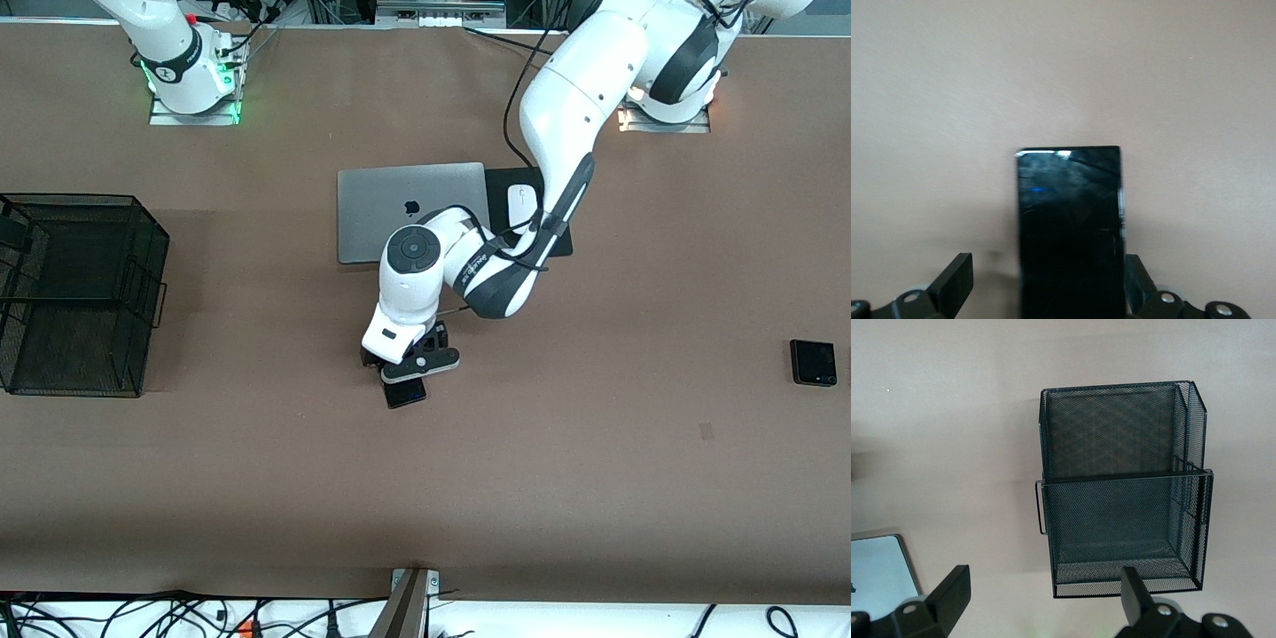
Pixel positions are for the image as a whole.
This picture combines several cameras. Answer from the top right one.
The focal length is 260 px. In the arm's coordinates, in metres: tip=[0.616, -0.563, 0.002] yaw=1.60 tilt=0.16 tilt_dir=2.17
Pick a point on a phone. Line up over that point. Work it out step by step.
Phone: pixel (1070, 226)
Going straight down, the gripper lands at: (1049, 259)
Error right in the image ~ 0.013 m
Error up in the image ~ 0.022 m
Image right, in the arm's axes = (cos(yaw), sin(yaw)) = (cos(1.60), sin(1.60)) = (-0.029, 1.000)
Image up, in the arm's axes = (-sin(yaw), cos(yaw)) = (-1.000, -0.029)
Move = error right * image right + error up * image up = 0.013 * (-0.029, 1.000) + 0.022 * (-1.000, -0.029) = (-0.022, 0.012) m
Goal = tip + move = (0.616, -0.563) + (-0.022, 0.012) = (0.594, -0.551) m
Distance to move = sqrt((-0.022)**2 + 0.012**2) = 0.025 m
Lined up already (within 0.02 m)? 0.025 >= 0.02, so no
